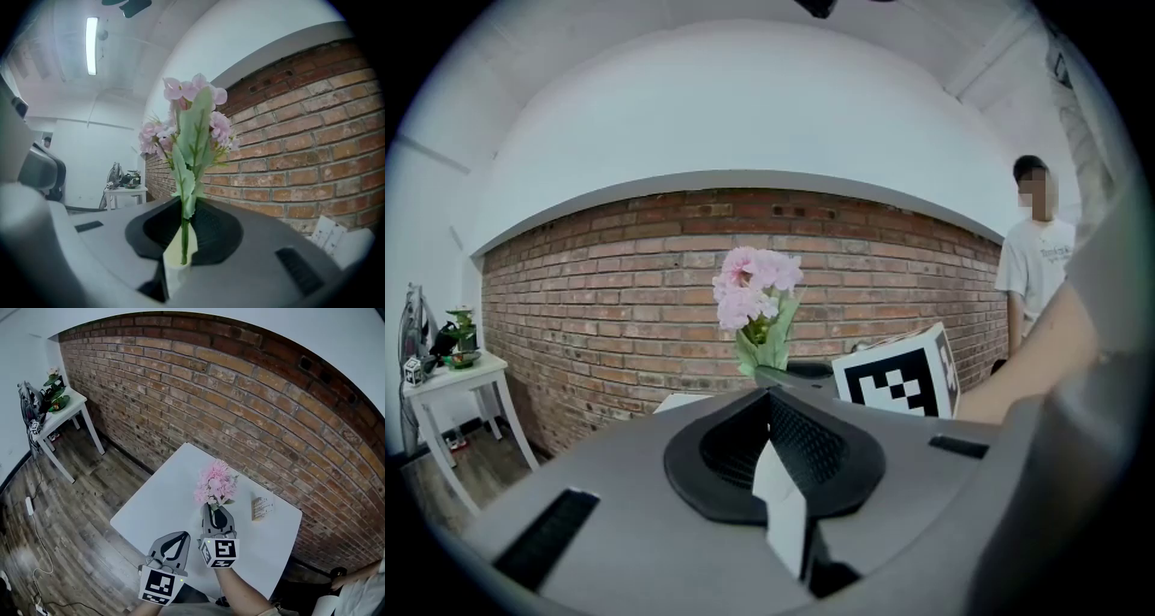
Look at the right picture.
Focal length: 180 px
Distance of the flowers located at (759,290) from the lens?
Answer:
19.3 centimetres
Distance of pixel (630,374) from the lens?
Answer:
54.2 centimetres
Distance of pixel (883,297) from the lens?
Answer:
60.9 centimetres
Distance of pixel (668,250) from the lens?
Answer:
55.1 centimetres
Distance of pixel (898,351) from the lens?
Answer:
8.9 centimetres
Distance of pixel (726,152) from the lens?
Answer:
41.4 centimetres
